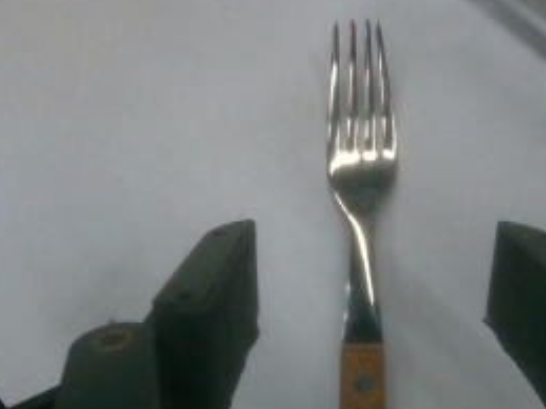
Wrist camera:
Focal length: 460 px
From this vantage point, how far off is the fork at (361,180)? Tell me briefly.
15.8 cm from the camera.
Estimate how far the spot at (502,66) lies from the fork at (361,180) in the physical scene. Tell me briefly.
roughly 6.6 cm
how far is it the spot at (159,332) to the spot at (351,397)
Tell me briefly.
It's about 8.4 cm.
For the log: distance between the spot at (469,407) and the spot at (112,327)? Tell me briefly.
Just about 11.8 cm.
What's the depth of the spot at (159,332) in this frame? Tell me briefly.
It's roughly 7.1 cm from the lens.
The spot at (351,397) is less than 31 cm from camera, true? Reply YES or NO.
YES
